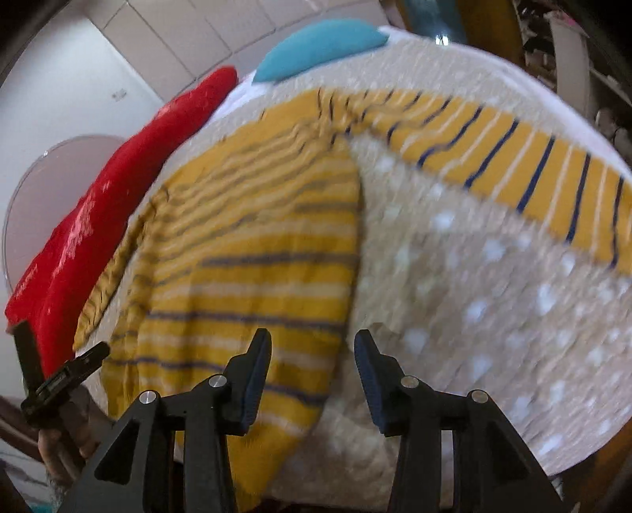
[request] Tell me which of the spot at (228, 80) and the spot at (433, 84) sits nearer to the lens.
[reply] spot at (433, 84)
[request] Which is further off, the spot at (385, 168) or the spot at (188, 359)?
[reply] spot at (385, 168)
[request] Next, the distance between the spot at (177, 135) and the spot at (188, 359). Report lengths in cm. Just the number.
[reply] 78.8
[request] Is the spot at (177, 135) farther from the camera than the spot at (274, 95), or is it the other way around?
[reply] spot at (177, 135)
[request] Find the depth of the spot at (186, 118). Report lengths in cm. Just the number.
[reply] 66.7
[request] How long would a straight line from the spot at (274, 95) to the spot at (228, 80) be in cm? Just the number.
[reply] 73.4
